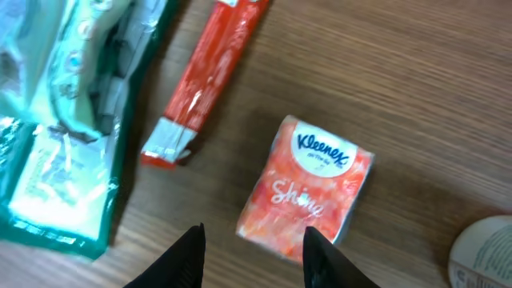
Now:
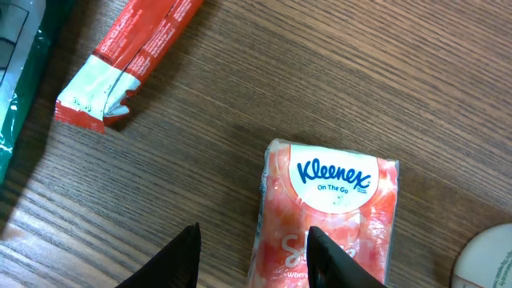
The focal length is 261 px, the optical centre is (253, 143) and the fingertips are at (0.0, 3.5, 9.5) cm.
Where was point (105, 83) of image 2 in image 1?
[173, 137]
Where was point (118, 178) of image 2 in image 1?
[185, 200]
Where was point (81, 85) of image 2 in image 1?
[157, 139]
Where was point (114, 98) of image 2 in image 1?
[181, 147]
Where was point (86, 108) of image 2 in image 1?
[162, 155]
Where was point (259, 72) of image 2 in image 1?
[280, 113]
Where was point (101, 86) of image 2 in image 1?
[171, 139]
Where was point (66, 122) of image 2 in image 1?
[149, 164]
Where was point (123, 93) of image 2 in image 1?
[186, 142]
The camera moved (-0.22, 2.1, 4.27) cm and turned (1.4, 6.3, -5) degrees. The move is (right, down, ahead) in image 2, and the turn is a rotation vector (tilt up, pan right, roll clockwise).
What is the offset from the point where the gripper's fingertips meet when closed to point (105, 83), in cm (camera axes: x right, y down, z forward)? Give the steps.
In image 1: (173, 137)
Lens distortion: small
With the camera's turn undone = (173, 137) rotated by (-1.4, -6.3, 5) degrees = (141, 135)
Disparity in y = 135 - 83 = 52 px
Pixels from centre = 135 - 143 = -8 px
Depth = (focal length * move down - pixels from centre * move ahead) / disparity = (261 * 2.1 - (-8) * 4.27) / 52 = (548.1 - (-34.16)) / 52 = 582.26 / 52 = 11.2 cm
Right of the camera = (x - centre x) * depth / focal length = (105 - 253) * 11.2 / 261 = -6.4 cm
Down from the camera = (y - centre y) * depth / focal length = (83 - 143) * 11.2 / 261 = -2.6 cm
Offset = (right, down, depth) - fingertips = (-6.4, -2.6, 11.2) - (0.0, 3.5, 9.5) = (-6.4, -6.1, 1.7) cm
Would closing now pinch that exact spot? no
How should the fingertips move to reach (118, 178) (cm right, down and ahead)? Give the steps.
In image 1: (185, 200)
Lens distortion: small
With the camera's turn undone = (185, 200) rotated by (-1.4, -6.3, 5) degrees = (148, 201)
Disparity in x = 148 - 118 = 30 px
Pixels from centre = 148 - 253 = -105 px
Depth = (focal length * move right - pixels from centre * move ahead) / disparity = (261 * (-0.22) - (-105) * 4.27) / 30 = (-57.42 - (-448.35)) / 30 = 390.93 / 30 = 13.0 cm
Right of the camera = (x - centre x) * depth / focal length = (118 - 253) * 13.0 / 261 = -6.7 cm
Down from the camera = (y - centre y) * depth / focal length = (178 - 143) * 13.0 / 261 = 1.7 cm
Offset = (right, down, depth) - fingertips = (-6.7, 1.7, 13.0) - (0.0, 3.5, 9.5) = (-6.7, -1.8, 3.5) cm
Would closing now pinch that exact spot? no
